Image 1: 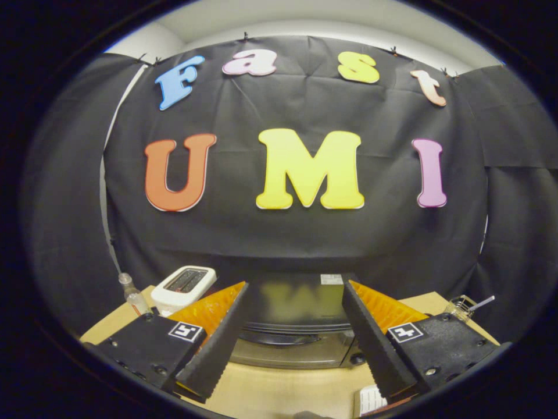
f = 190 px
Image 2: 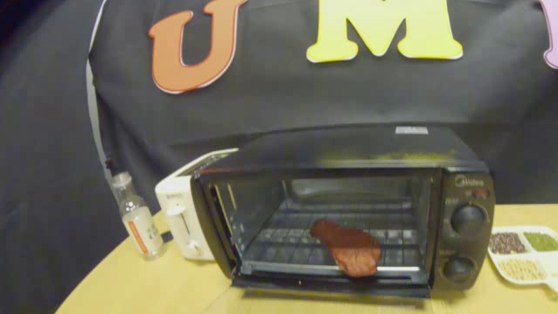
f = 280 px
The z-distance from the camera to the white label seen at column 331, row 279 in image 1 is 39 cm.
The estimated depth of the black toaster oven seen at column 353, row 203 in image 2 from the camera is 52 cm.
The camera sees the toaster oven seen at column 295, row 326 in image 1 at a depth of 23 cm.
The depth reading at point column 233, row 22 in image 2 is 69 cm.
